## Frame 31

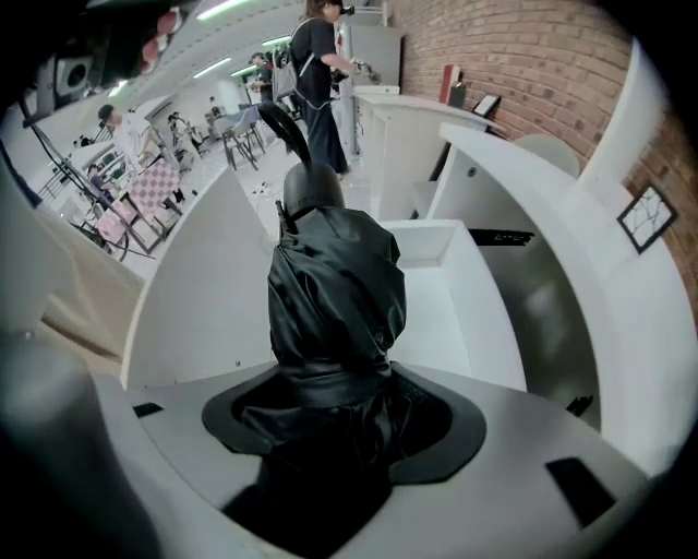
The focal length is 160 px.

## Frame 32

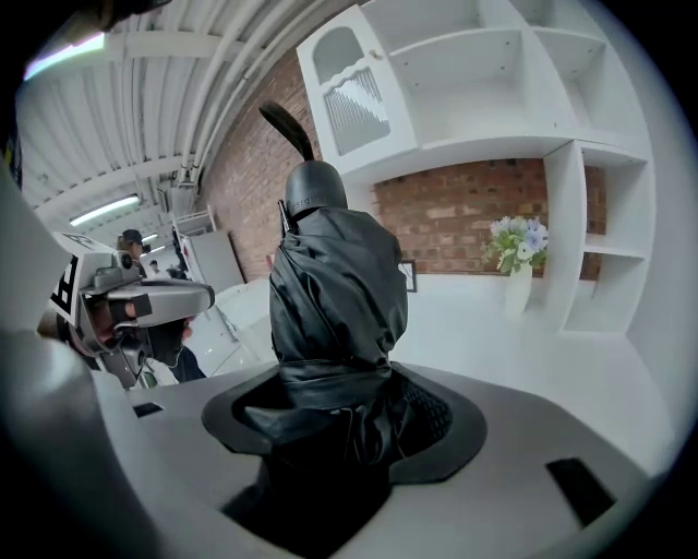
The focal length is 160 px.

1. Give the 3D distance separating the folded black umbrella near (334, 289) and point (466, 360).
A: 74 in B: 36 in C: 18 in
C
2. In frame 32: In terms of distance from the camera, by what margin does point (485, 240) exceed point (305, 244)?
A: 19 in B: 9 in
A
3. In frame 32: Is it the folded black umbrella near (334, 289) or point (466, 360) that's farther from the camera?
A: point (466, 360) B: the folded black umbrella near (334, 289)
A
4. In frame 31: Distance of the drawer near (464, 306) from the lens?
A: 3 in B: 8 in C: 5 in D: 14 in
B
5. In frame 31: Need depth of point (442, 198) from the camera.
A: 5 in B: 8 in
B
